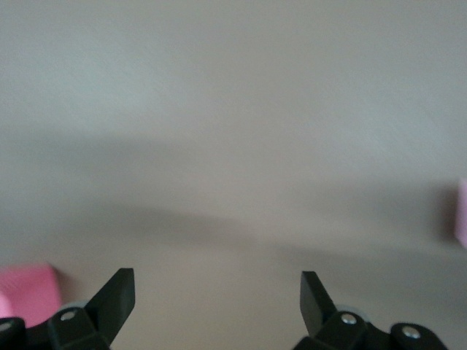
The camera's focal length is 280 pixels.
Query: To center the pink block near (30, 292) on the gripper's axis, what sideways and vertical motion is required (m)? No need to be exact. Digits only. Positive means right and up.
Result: (-0.19, -0.06)
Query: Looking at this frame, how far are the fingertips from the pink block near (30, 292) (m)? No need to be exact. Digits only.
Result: 0.22
